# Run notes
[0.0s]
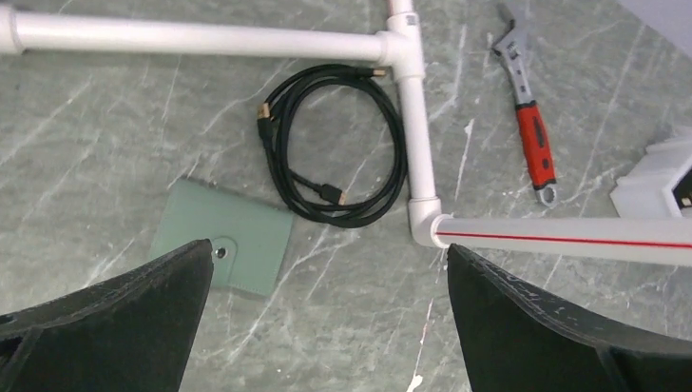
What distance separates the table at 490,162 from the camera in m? 0.49
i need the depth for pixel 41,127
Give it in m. 0.32
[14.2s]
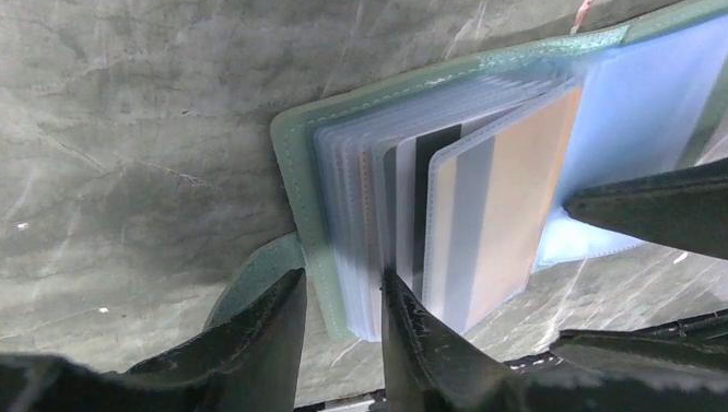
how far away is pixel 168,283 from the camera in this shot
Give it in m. 0.14
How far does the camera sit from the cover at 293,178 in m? 0.13
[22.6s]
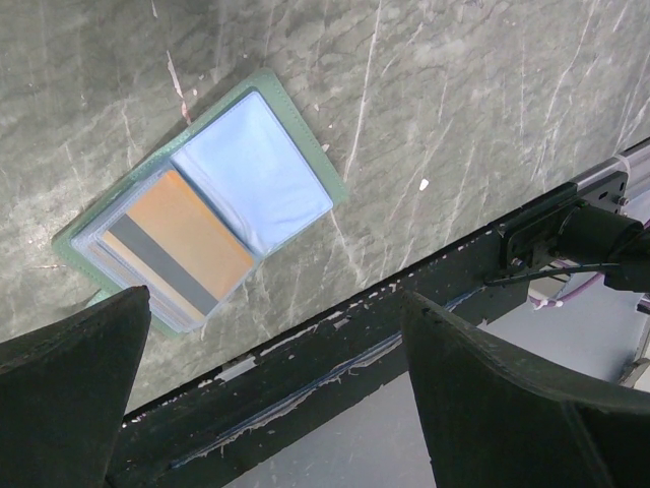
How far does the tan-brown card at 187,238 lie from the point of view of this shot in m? 0.25
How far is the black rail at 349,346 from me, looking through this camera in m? 0.40
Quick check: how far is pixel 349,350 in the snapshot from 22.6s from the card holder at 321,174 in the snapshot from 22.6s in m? 0.19
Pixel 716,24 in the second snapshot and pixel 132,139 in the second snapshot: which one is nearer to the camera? pixel 132,139 in the second snapshot
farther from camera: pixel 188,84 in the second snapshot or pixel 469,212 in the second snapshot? pixel 469,212 in the second snapshot
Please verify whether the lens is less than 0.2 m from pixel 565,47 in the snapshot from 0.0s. No.
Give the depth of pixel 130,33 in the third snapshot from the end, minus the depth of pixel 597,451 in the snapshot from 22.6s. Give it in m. 0.27
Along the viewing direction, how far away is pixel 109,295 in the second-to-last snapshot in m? 0.13
